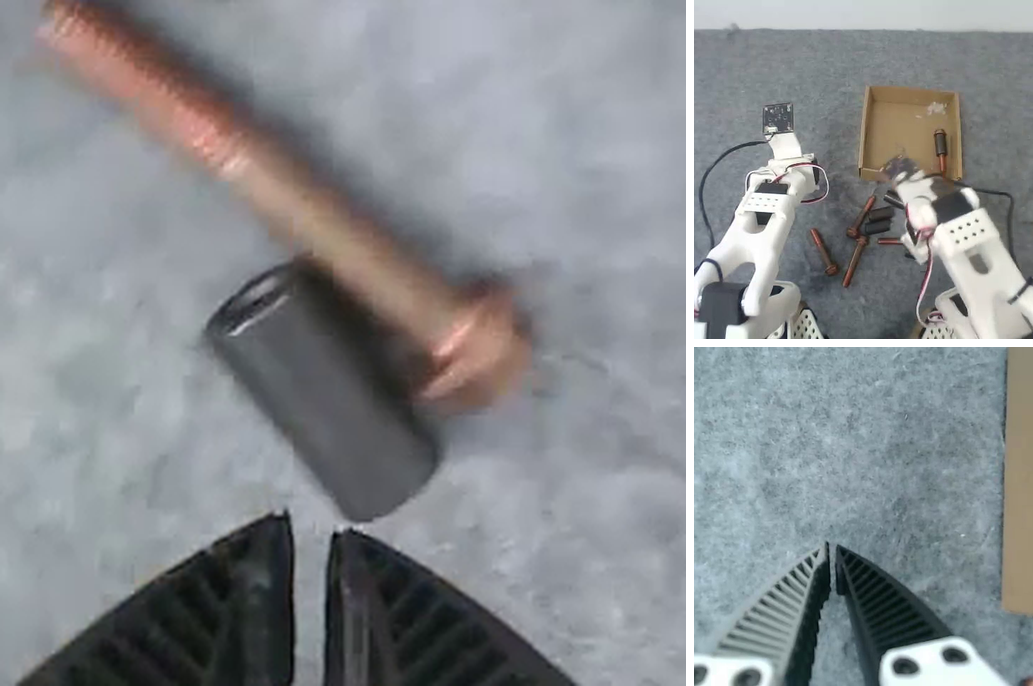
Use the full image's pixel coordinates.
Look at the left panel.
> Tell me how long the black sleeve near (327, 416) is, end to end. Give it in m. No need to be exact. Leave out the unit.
0.04
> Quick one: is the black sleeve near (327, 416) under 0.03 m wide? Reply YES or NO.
YES
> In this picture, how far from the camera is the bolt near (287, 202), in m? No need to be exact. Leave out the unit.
0.14
